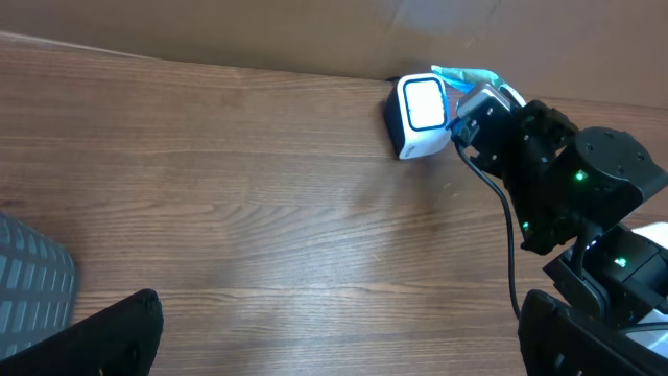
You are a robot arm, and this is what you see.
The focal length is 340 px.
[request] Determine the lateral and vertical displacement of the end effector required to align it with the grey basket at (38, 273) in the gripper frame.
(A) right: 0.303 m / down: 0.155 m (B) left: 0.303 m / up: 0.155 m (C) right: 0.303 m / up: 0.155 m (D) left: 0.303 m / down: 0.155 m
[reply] (D)
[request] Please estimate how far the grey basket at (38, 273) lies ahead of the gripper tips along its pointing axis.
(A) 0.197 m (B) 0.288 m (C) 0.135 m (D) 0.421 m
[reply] (A)
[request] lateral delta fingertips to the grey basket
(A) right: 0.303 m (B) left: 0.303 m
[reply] (B)
